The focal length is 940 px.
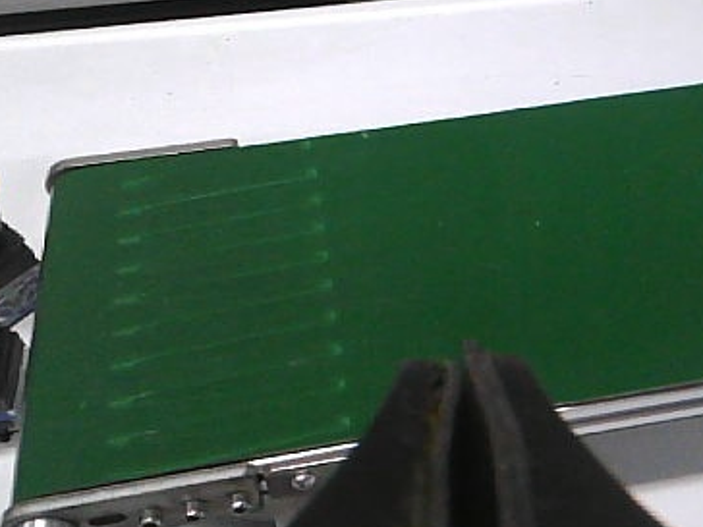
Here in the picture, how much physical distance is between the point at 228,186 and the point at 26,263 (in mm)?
105

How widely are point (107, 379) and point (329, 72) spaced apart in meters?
0.26

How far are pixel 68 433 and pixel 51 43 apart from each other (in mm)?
318

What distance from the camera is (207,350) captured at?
0.35 m

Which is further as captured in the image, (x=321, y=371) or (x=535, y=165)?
(x=535, y=165)

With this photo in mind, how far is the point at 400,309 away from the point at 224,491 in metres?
0.09

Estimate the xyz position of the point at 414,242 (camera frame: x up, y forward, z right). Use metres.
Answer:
(0.008, 0.372, 0.025)

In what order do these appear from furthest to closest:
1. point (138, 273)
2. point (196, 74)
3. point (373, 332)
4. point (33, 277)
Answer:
point (196, 74) → point (33, 277) → point (138, 273) → point (373, 332)

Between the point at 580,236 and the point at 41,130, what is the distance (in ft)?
1.02

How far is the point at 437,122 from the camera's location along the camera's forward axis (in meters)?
0.41

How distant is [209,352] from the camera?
13.78 inches

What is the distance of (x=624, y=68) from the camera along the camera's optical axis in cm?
52.3

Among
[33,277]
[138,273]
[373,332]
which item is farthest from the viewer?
[33,277]

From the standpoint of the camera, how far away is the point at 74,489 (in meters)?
0.32

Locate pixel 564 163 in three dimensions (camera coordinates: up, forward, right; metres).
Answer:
(0.042, 0.390, 0.090)

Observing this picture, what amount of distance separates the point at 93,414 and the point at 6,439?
0.310 feet

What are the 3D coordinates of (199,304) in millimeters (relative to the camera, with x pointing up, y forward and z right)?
(-15, 364, -56)

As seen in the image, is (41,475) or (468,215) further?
(468,215)

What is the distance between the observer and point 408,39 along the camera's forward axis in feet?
1.82

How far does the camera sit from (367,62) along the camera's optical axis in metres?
0.55

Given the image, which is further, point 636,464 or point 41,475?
point 636,464

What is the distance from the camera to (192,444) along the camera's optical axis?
0.33m

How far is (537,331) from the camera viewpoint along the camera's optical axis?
34.2cm
